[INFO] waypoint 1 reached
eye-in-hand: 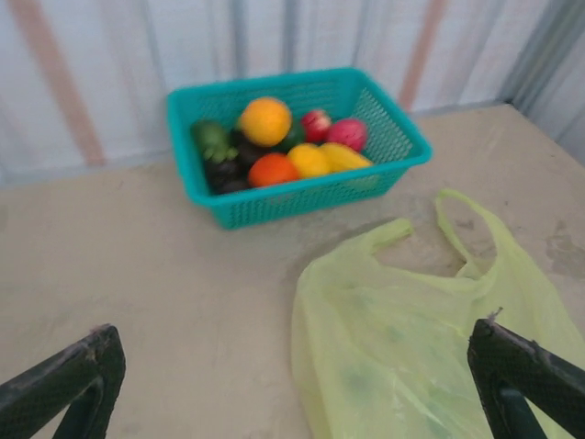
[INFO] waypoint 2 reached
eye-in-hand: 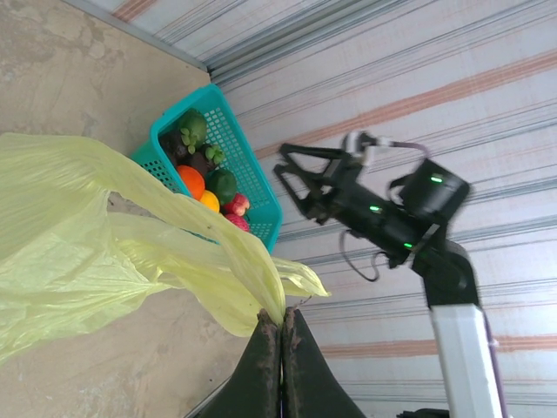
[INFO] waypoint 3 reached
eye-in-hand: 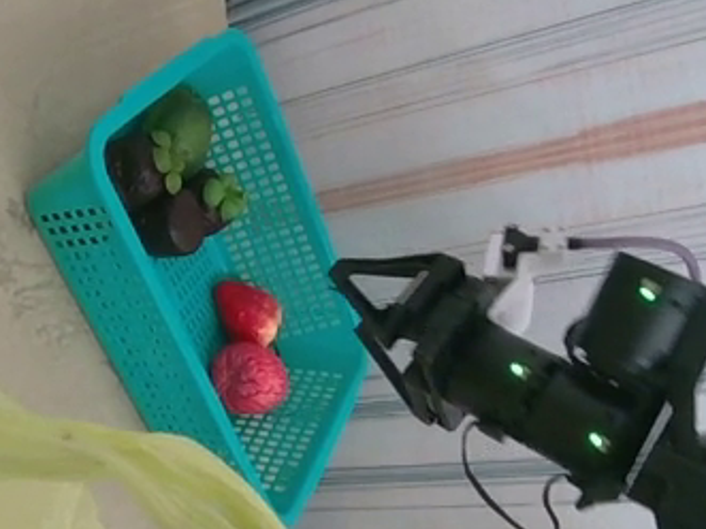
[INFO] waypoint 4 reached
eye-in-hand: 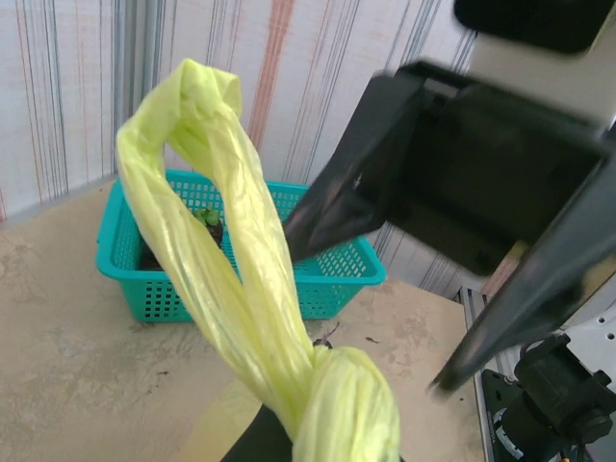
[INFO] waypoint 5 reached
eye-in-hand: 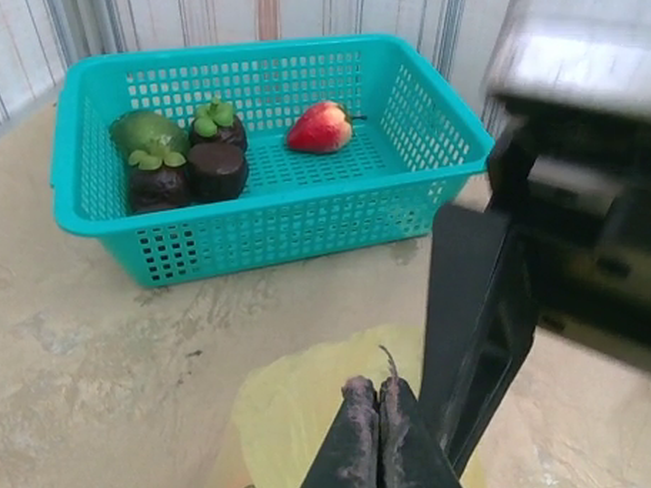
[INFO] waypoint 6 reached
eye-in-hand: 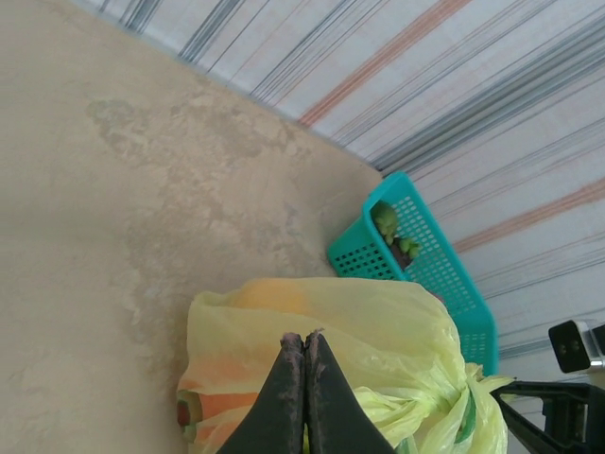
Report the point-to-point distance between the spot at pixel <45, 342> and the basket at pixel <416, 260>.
24.1 inches

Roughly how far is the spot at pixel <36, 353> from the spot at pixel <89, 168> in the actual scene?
6.5 inches

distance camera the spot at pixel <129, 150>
15.0 inches

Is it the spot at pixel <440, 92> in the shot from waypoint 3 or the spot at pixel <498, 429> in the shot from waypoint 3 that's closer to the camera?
The spot at pixel <498, 429> in the shot from waypoint 3

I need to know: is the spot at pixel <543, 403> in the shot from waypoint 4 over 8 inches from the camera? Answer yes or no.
Yes

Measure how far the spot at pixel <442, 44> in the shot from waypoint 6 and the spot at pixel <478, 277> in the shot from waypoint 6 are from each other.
18.1 inches

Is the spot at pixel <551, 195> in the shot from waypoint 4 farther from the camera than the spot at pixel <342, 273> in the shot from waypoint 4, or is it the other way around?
The spot at pixel <342, 273> in the shot from waypoint 4

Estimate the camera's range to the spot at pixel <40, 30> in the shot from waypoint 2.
19.2 inches

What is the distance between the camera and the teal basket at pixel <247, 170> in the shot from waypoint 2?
30.7 inches

